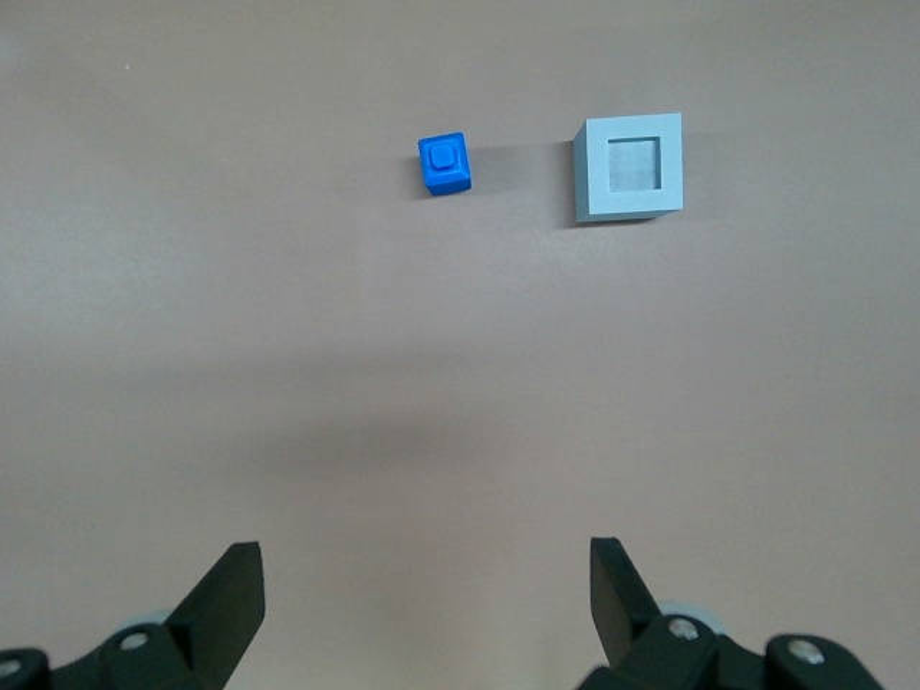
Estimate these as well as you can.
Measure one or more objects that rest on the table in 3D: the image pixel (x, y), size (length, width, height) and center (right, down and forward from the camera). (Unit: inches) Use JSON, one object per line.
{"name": "small blue cube", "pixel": [444, 163], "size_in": [1.9, 1.8, 2.7], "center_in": [-0.6, -7.2, 22.4]}

